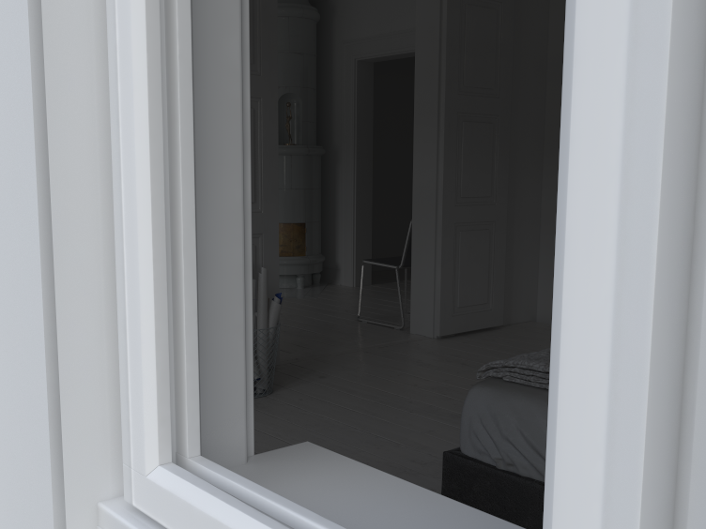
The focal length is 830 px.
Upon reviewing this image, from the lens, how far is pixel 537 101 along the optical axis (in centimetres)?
610

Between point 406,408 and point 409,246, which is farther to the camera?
point 409,246

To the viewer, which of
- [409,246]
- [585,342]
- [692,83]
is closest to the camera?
[692,83]

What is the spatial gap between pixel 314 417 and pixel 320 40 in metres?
5.27

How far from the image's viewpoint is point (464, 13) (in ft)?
17.8

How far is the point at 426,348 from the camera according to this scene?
527 centimetres

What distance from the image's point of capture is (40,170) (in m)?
0.68

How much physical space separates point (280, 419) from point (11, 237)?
2.58 m

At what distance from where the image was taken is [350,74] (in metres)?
7.87

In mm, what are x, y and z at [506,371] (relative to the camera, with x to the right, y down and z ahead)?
(428, 300, 2321)

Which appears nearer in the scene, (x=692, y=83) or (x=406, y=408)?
(x=692, y=83)

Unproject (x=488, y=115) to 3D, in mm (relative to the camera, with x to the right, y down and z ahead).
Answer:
(910, -997, 5657)

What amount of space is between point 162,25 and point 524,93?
5.61 m

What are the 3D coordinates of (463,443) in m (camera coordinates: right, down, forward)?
(0.31, 0.50, 2.33)

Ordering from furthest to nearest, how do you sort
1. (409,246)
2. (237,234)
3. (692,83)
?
1. (409,246)
2. (237,234)
3. (692,83)

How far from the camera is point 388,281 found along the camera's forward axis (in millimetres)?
8491

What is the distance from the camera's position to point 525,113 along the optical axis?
6.01m

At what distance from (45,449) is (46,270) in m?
0.61

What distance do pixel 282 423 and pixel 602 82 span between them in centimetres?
344

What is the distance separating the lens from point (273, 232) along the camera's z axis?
15.0 ft

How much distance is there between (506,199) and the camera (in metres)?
5.86

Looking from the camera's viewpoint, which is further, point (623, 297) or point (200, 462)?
point (200, 462)

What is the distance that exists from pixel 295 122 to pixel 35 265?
6791mm
